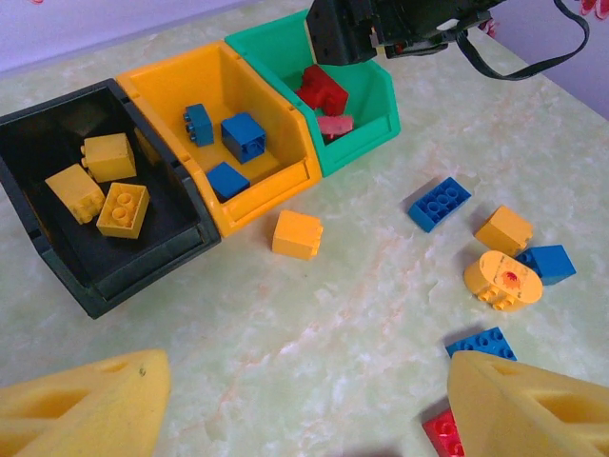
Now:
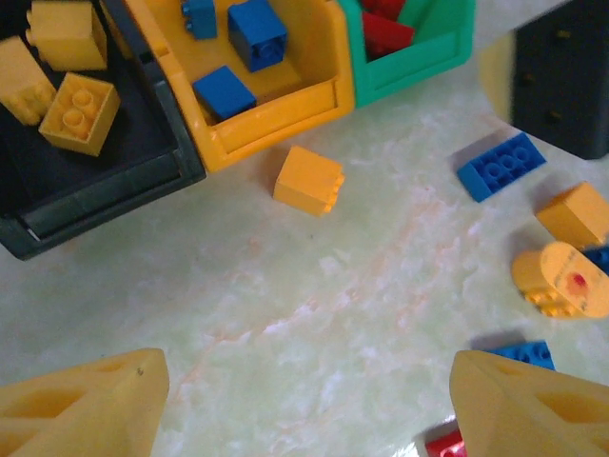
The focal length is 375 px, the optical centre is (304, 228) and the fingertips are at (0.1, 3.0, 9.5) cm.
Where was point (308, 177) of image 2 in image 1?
[297, 230]
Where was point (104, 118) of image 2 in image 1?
[141, 210]
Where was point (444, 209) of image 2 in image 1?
[404, 242]
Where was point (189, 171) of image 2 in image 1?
[209, 238]
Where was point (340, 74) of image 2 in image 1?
[307, 156]
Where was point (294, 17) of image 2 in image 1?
[269, 122]
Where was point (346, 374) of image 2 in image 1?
[350, 377]
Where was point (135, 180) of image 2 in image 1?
[170, 249]
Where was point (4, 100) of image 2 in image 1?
[71, 207]
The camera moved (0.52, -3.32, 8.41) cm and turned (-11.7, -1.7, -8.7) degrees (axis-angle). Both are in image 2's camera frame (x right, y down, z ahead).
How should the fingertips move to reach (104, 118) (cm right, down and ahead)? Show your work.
In image 1: (141, 210)
Lens distortion: small
With the camera's turn undone = (141, 210) rotated by (11.7, 1.7, 8.7) degrees = (159, 108)
Parallax in x = 159 - 104 = 55 px
Pixels from centre = 159 - 304 = -145 px
Depth = (focal length · move right - pixels from centre · move ahead) / parallax = (375 · 0.52 - (-145) · 8.41) / 55 = (195 - (-1219.45)) / 55 = 1414.45 / 55 = 25.7 cm
Right of the camera = (x - centre x) · depth / focal length = (104 - 304) · 25.7 / 375 = -13.7 cm
Down from the camera = (y - centre y) · depth / focal length = (118 - 228) · 25.7 / 375 = -7.5 cm
From the fingertips = (right, down, depth) - fingertips = (-13.7, -7.5, 25.7) - (0.1, 3.0, 9.5) = (-13.8, -10.5, 16.2) cm
Would closing now pinch that exact spot? no
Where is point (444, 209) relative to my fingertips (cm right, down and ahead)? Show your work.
In image 1: (404, 242)
Lens distortion: small
With the camera's turn undone = (404, 242) rotated by (11.7, 1.7, 8.7) degrees = (420, 181)
Parallax in y = 181 - 209 = -28 px
Pixels from centre = 181 - 228 = -47 px
Depth = (focal length · move down - pixels from centre · move ahead) / parallax = (375 · (-3.32) - (-47) · 8.41) / (-28) = (-1245 - (-395.27)) / (-28) = -849.73 / (-28) = 30.3 cm
Right of the camera = (x - centre x) · depth / focal length = (444 - 304) · 30.3 / 375 = 11.3 cm
Down from the camera = (y - centre y) · depth / focal length = (209 - 228) · 30.3 / 375 = -1.5 cm
From the fingertips = (right, down, depth) - fingertips = (11.3, -1.5, 30.3) - (0.1, 3.0, 9.5) = (11.2, -4.5, 20.8) cm
Would closing now pinch that exact spot? no
